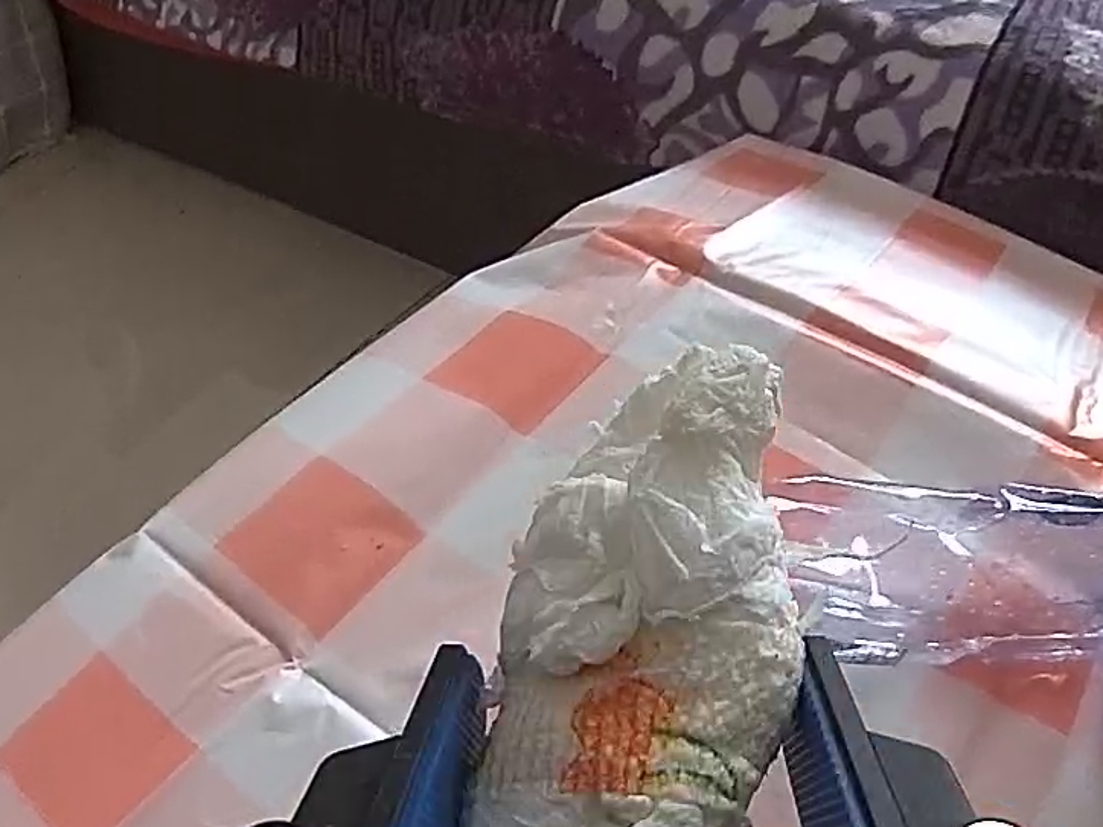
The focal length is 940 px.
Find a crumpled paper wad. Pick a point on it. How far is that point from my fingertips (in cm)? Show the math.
Where the fingertips would meet: at (632, 687), depth ≈ 13.1 cm
Crumpled paper wad: at (639, 654), depth ≈ 10.5 cm
Ahead = object depth − fingertip depth = 10.5 − 13.1 = -2.6 cm
Right of the fingertips ≈ 0.1 cm
Down from the fingertips ≈ -1.1 cm
Total distance = √(ahead² + right² + down²) = √((-2.6)² + 0.1² + (-1.1)²) = 2.8 cm
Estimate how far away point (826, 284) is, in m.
0.435
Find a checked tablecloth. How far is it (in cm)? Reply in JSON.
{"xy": [75, 730], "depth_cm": 25.8}
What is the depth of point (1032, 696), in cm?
29.6
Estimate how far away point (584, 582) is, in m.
0.110
